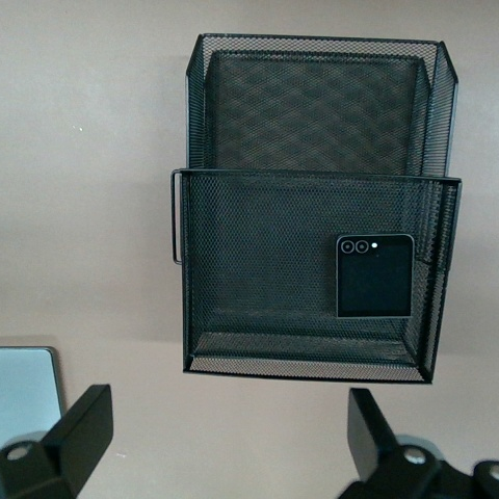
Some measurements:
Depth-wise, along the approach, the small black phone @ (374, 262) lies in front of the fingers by 215 millimeters.
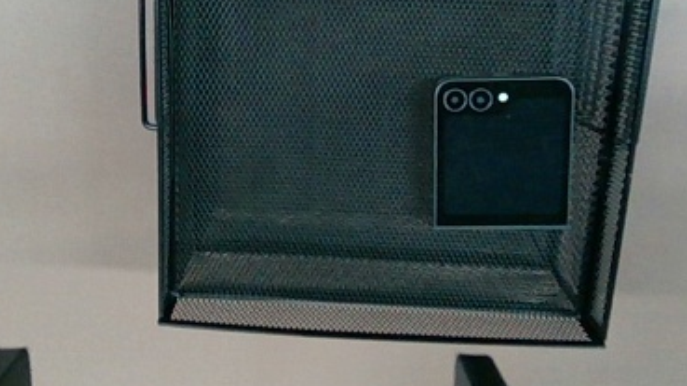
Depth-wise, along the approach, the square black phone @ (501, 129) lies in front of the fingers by 215 millimeters.
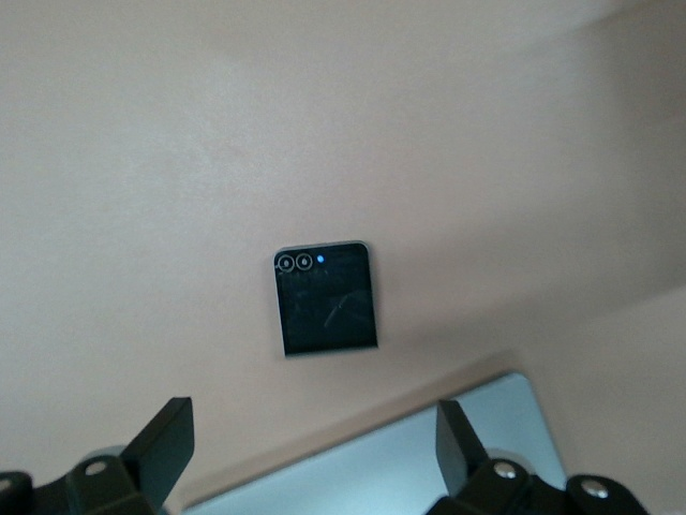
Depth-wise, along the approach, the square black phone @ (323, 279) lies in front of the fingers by 160 millimeters.
